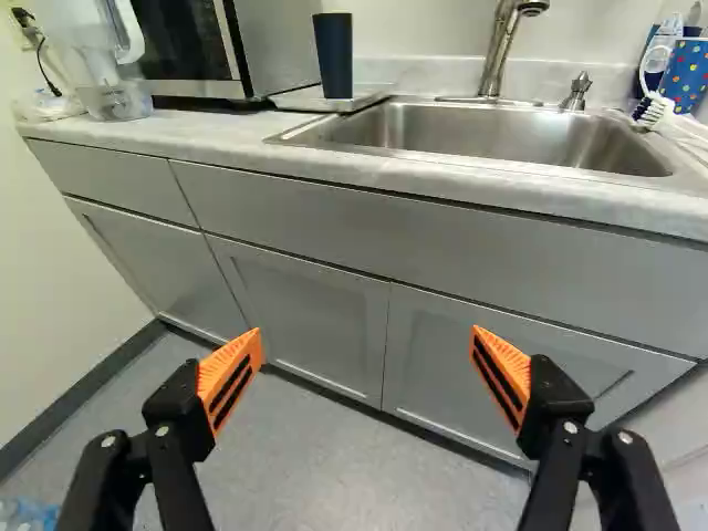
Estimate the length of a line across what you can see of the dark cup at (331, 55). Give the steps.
Actual span ≈ 7.1 cm
Edges: (318, 55), (352, 55)
Span in the image = 352 - 318 = 34 px
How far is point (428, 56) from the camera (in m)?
0.691
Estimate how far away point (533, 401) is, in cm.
11.3
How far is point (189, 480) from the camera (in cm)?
8.8
